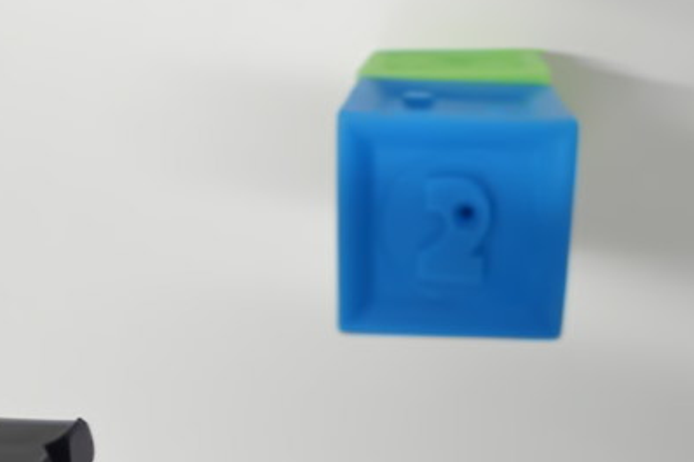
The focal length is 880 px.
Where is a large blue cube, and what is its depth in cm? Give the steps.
Pixel: (455, 168)
Edge pixels: (338, 189), (572, 196)
Span in pixels = √((572 − 338)² + (196 − 189)²) = 234 px
Physical span ≈ 5.2 cm
Distance from the camera = focal length × physical span ÷ span in pixels = 880 × 5.2 ÷ 234 = 19.6 cm
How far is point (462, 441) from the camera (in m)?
0.34
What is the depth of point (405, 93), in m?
0.23
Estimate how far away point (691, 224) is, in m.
0.31
